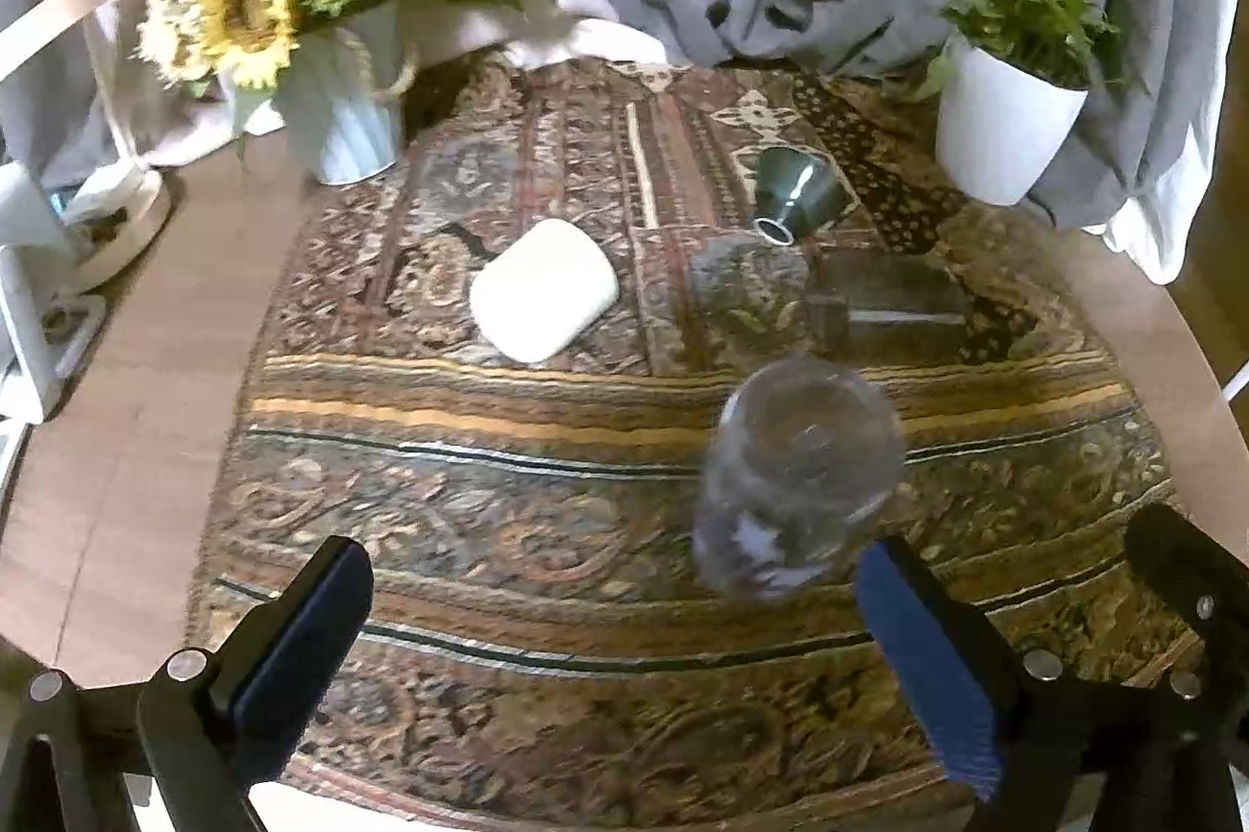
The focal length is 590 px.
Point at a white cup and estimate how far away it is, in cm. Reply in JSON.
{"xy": [545, 288], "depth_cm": 32.7}
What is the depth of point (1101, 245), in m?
0.458
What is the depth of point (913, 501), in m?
0.299
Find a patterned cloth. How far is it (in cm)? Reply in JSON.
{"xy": [526, 490], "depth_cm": 30.9}
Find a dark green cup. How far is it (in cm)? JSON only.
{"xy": [790, 192], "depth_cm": 39.8}
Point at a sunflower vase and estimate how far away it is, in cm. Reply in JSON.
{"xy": [343, 106], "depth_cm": 42.1}
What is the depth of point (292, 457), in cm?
31.8
